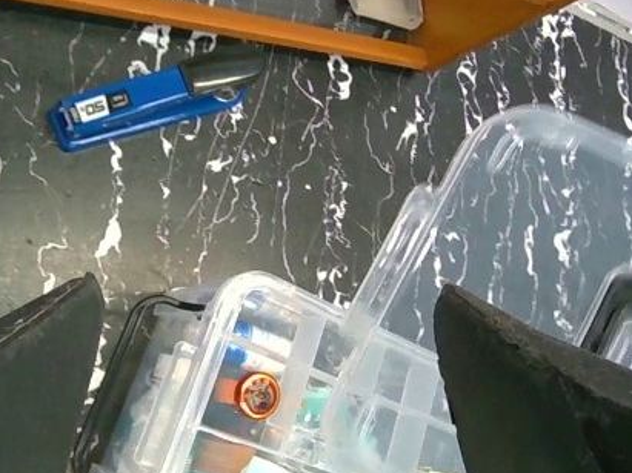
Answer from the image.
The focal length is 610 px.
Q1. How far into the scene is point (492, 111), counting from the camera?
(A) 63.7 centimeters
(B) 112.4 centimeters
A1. A

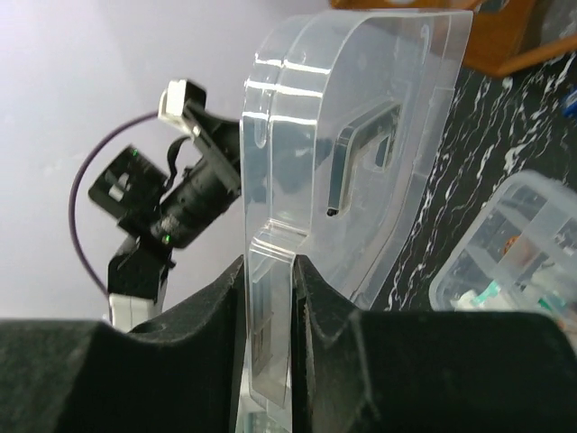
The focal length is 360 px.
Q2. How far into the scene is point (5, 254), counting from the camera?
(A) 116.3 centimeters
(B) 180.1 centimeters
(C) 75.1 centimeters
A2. C

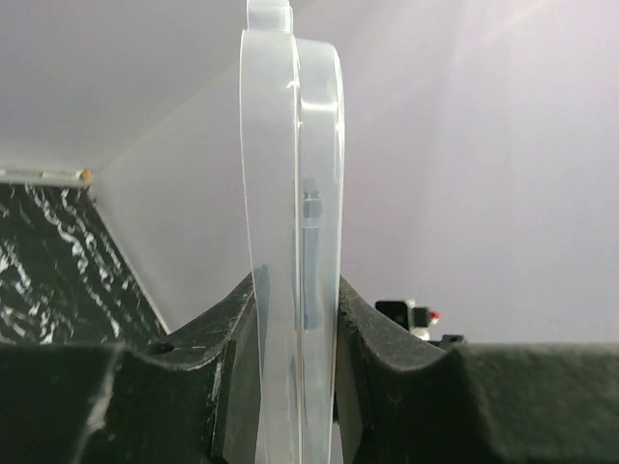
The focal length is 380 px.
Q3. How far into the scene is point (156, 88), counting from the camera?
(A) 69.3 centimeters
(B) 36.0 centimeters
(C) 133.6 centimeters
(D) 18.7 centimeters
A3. A

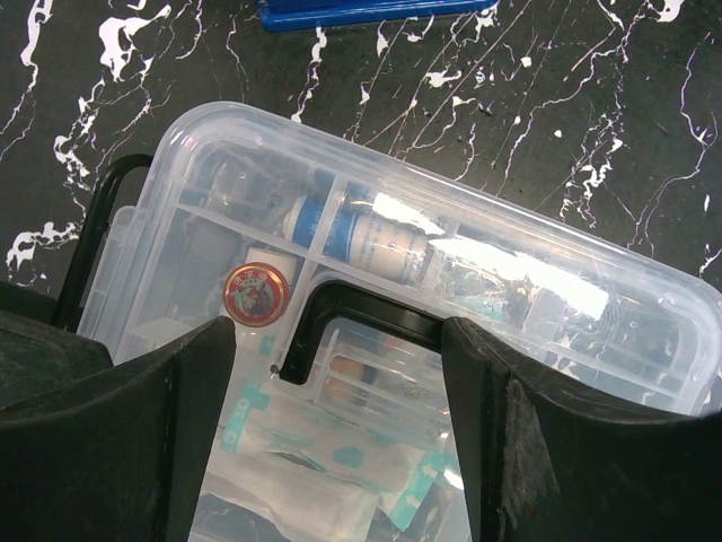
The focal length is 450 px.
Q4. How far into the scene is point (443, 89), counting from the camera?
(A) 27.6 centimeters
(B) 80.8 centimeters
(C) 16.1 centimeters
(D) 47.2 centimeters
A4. A

